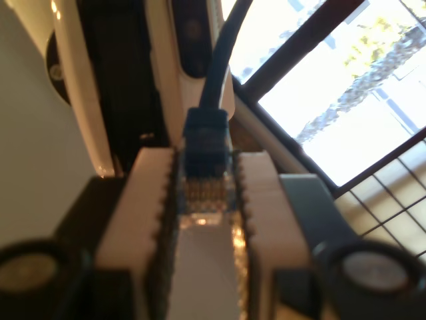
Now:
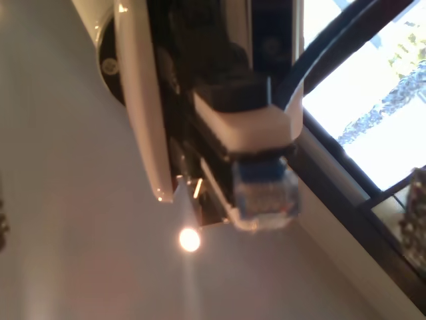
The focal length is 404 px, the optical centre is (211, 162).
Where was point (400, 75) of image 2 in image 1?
[354, 76]
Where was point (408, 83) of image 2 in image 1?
[361, 82]
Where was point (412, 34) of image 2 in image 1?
[364, 36]
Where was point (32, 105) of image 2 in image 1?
out of view
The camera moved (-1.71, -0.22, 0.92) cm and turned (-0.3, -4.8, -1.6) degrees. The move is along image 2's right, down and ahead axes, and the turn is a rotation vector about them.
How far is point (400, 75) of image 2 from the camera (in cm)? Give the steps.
Match in image 1: (354, 76)
Lens distortion: small
Corrected for the turn = (354, 76) rotated by (0.3, 4.8, 1.6) degrees = (396, 75)
Parallax in x = 396 − 400 = -4 px, too small to triangulate
Depth by eye ≈ 301.9 cm
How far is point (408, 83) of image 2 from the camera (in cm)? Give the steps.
Match in image 1: (361, 82)
Lens distortion: small
Corrected for the turn = (361, 82) rotated by (0.3, 4.8, 1.6) degrees = (403, 82)
Parallax in x = 403 − 408 = -5 px, too small to triangulate
Depth by eye ≈ 295.6 cm
